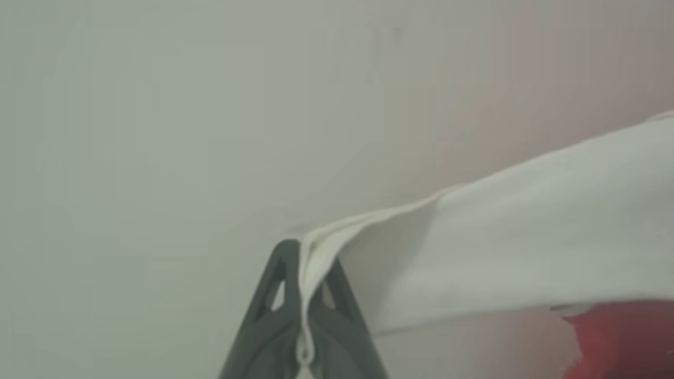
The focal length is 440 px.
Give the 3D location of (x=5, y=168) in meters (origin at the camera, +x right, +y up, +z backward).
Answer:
(-0.227, 0.015, -0.286)

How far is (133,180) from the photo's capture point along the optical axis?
297mm

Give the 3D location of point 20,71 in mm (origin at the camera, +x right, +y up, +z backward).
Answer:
(-201, 75, -269)

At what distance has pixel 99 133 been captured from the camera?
285 millimetres

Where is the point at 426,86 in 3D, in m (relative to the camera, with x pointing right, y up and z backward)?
(0.058, 0.067, -0.293)

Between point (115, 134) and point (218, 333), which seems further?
point (218, 333)

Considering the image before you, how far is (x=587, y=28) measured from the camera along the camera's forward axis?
288 mm

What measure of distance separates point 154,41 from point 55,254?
173mm

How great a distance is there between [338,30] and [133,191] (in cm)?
17.6

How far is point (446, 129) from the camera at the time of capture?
0.30 meters

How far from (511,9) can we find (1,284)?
1.346 feet

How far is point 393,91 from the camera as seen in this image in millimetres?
292

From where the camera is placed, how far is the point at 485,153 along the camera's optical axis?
1.017ft

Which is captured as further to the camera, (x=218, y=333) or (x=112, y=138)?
(x=218, y=333)

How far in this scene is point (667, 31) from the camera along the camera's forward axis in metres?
0.29

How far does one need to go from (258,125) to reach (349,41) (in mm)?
79

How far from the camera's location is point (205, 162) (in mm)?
297

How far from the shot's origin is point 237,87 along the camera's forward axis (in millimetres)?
284

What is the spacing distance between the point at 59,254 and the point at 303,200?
18.6cm

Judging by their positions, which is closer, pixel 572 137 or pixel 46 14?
pixel 46 14

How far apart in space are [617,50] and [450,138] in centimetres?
12.1
